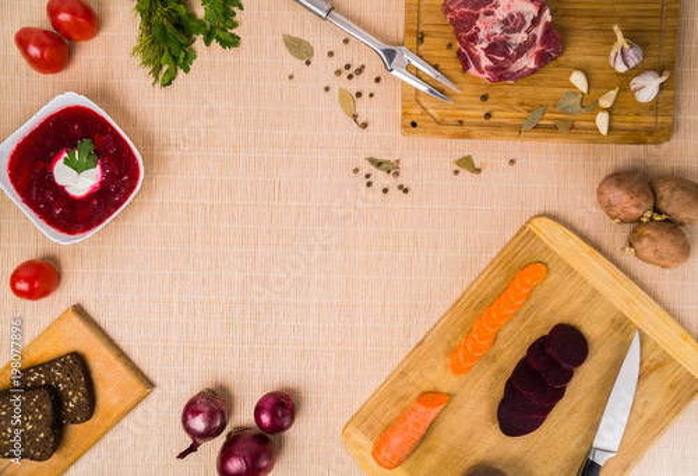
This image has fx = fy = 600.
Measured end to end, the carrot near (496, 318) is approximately 5.6in.
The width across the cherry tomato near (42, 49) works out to 1.6in.
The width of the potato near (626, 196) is 2.0in.
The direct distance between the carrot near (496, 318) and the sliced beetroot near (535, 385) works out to 2.9in.
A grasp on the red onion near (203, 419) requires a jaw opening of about 1.8in.
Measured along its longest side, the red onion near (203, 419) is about 3.0in.
